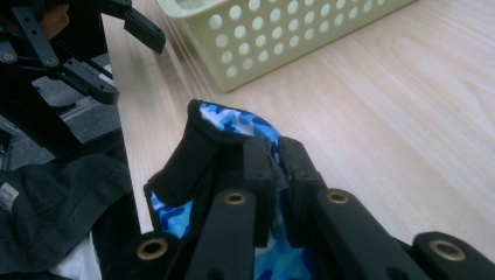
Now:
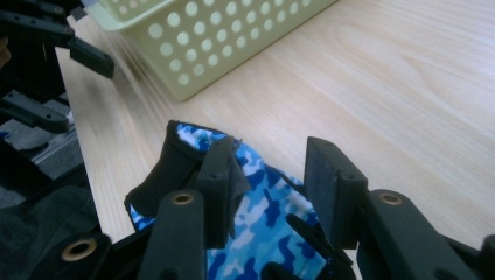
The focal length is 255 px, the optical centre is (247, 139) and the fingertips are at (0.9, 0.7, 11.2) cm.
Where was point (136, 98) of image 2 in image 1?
[178, 81]
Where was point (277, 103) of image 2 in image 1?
[322, 110]
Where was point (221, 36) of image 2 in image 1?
[276, 34]
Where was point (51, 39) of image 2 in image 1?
[109, 8]
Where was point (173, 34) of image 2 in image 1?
[231, 26]
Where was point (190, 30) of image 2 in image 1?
[248, 25]
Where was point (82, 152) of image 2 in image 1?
[120, 125]
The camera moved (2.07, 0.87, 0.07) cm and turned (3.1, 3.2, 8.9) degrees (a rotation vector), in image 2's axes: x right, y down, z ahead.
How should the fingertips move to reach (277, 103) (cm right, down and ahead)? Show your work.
Match in image 1: (322, 110)
Lens distortion: small
Corrected for the turn = (322, 110) rotated by (-3.1, -3.2, -8.9) degrees = (302, 114)
Disparity in x = 302 − 277 = 25 px
Pixels from centre = 302 − 247 = 55 px
Depth = (focal length × move right − pixels from centre × move ahead) ÷ disparity = (255 × 2.07 − 55 × 0.07) ÷ 25 = (527.85 − 3.85) ÷ 25 = 524 ÷ 25 = 21.0 cm
Right of the camera = (x − centre x) × depth ÷ focal length = (277 − 247) × 21.0 ÷ 255 = 2.5 cm
Down from the camera = (y − centre y) × depth ÷ focal length = (103 − 139) × 21.0 ÷ 255 = -3.0 cm
From the fingertips = (right, down, depth) − fingertips = (2.5, -3.0, 21.0) − (0.9, 0.7, 11.2) = (1.6, -3.7, 9.8) cm
Between the fingers? no
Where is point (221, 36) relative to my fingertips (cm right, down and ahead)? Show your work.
Match in image 1: (276, 34)
Lens distortion: small
Corrected for the turn = (276, 34) rotated by (-3.1, -3.2, -8.9) degrees = (246, 48)
Disparity in x = 246 − 221 = 25 px
Pixels from centre = 246 − 247 = -1 px
Depth = (focal length × move right − pixels from centre × move ahead) ÷ disparity = (255 × 2.07 − (-1) × 0.07) ÷ 25 = (527.85 − (-0.07)) ÷ 25 = 527.92 ÷ 25 = 21.1 cm
Right of the camera = (x − centre x) × depth ÷ focal length = (221 − 247) × 21.1 ÷ 255 = -2.2 cm
Down from the camera = (y − centre y) × depth ÷ focal length = (36 − 139) × 21.1 ÷ 255 = -8.5 cm
From the fingertips = (right, down, depth) − fingertips = (-2.2, -8.5, 21.1) − (0.9, 0.7, 11.2) = (-3.1, -9.2, 9.9) cm
Between the fingers? no
